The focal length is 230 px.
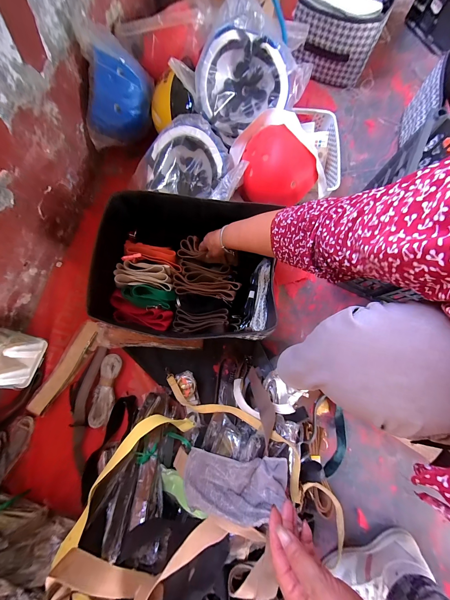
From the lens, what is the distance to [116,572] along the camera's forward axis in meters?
0.37

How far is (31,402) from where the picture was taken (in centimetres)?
56.7

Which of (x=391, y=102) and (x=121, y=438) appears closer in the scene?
(x=121, y=438)

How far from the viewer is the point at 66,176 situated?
63.1 cm

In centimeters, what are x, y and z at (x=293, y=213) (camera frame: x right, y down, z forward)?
(10.3, -13.0, 34.2)

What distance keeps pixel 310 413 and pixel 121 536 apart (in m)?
0.46

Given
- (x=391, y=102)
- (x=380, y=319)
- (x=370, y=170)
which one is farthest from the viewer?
(x=391, y=102)

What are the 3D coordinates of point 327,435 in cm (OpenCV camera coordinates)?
(25.9, 34.4, 57.8)

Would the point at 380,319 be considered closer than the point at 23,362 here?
Yes

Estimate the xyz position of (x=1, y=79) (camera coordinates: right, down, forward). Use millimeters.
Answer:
(-428, -423, 437)

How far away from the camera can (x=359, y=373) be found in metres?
0.21

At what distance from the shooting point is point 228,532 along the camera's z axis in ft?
1.28

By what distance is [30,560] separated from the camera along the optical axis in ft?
1.40

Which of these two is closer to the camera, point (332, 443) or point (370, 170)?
point (332, 443)

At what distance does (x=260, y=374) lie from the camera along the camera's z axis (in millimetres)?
583

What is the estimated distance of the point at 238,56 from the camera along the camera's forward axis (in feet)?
1.99

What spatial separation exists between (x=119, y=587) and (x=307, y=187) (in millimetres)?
883

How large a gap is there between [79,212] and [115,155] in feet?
0.79

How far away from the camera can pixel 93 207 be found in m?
0.74

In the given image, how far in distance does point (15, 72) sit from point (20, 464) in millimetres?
848

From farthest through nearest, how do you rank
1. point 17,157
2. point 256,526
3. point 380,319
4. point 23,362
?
point 23,362, point 17,157, point 256,526, point 380,319

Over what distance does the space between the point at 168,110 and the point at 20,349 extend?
696mm

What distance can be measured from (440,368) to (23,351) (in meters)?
0.71
